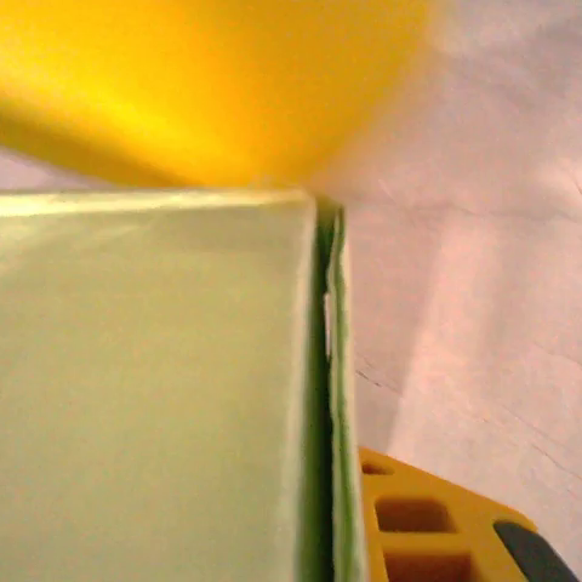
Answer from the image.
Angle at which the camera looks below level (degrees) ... 55°
